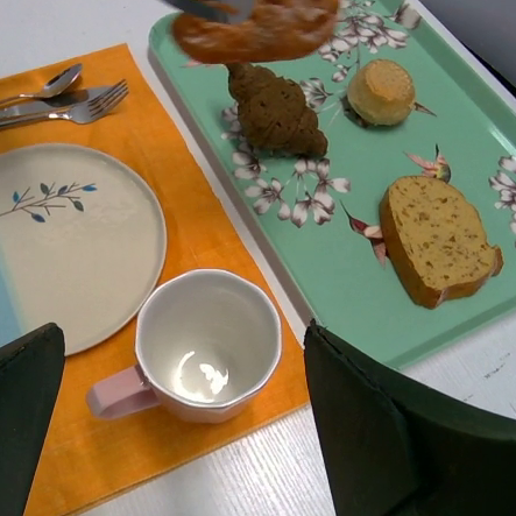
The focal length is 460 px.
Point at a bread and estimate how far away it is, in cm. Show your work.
Location: (442, 258)
Edges: (399, 180), (468, 295)
Apparent size = √((468 - 399)² + (295 - 180)²) = 134 px
True size ≈ 11.7 cm
Distance from the camera = focal length · true size / apparent size = 460 · 11.7 / 134 = 40.2 cm
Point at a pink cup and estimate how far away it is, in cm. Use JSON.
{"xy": [209, 341], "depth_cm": 34.3}
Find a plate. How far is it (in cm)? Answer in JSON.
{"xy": [48, 232], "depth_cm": 40.0}
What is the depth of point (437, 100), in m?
0.489
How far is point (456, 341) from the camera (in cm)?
37.2
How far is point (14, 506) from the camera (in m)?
0.109
